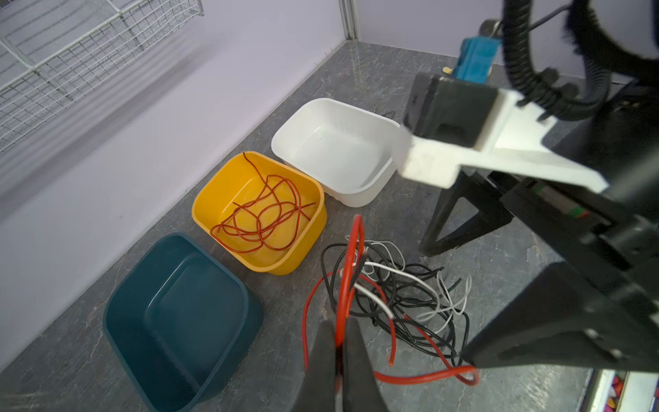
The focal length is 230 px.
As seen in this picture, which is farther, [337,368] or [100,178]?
[100,178]

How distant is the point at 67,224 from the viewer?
0.450 metres

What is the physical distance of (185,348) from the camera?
36.5cm

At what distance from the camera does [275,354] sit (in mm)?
332

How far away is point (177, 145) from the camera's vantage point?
1.757ft

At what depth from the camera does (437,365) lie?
281mm

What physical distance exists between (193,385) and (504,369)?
40.9cm

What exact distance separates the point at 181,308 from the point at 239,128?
0.423 meters

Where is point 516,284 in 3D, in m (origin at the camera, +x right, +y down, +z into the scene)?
(0.237, 0.099, 0.301)

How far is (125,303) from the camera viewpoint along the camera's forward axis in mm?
385

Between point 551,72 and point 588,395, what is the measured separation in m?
0.326

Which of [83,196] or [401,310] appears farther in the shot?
[83,196]

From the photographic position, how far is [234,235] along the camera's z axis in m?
0.431

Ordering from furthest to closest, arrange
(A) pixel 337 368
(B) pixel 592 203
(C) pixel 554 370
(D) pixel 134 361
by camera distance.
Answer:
1. (D) pixel 134 361
2. (C) pixel 554 370
3. (B) pixel 592 203
4. (A) pixel 337 368

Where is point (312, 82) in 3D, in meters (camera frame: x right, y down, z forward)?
(-0.061, -0.318, 0.655)

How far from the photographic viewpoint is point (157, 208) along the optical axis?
55.5cm

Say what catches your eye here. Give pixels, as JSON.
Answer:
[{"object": "red cable", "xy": [351, 256]}]
